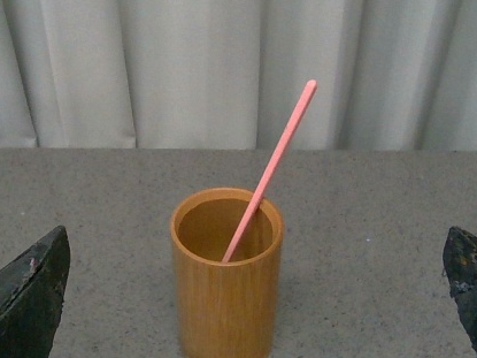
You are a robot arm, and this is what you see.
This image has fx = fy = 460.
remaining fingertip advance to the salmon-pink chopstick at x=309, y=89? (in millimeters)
218 millimeters
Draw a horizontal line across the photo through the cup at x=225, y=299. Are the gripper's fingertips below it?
no
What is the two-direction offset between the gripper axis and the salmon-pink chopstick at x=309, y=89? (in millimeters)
right 61 millimeters, down 63 millimeters
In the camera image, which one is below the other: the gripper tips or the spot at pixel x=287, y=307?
the spot at pixel x=287, y=307
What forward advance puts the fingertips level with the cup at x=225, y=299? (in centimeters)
13.6 centimeters
